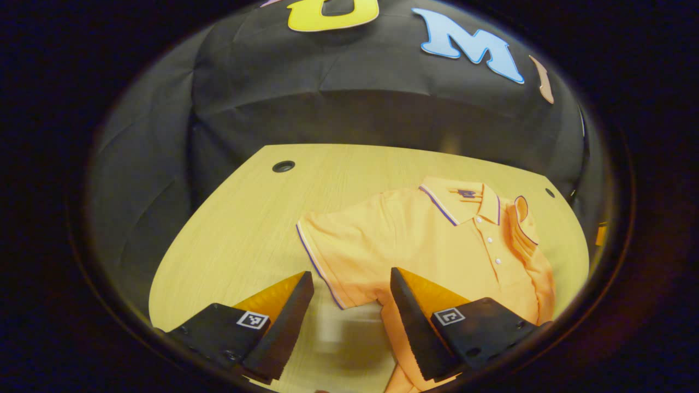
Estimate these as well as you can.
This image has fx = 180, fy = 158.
Is pixel (379, 167) nearer to the point the photo was taken from than pixel (251, 152)? Yes or no? Answer: Yes.
Next, the distance between pixel (300, 229) and pixel (251, 152). Answer: 511 millimetres.
Along the viewing direction, how far away is pixel (233, 106)? Answer: 438 millimetres.
Estimate the distance from the camera to pixel (457, 277). Answer: 165 millimetres.
If I'm looking through this camera, how far away is pixel (300, 229)? Answer: 235 millimetres.
